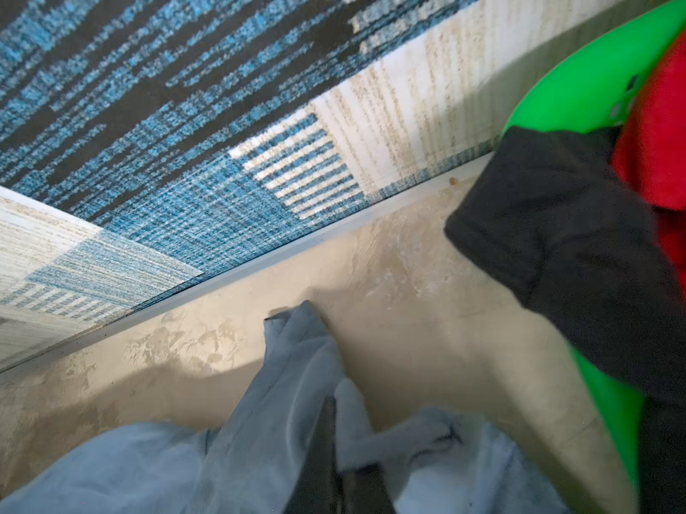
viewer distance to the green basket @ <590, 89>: 134 mm.
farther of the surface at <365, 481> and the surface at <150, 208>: The surface at <150, 208>.
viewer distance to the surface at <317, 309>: 258 mm.
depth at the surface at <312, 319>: 246 mm.
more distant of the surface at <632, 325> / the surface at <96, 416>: The surface at <96, 416>.
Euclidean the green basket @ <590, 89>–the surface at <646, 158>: 37 mm.
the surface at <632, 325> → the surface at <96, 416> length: 467 mm.
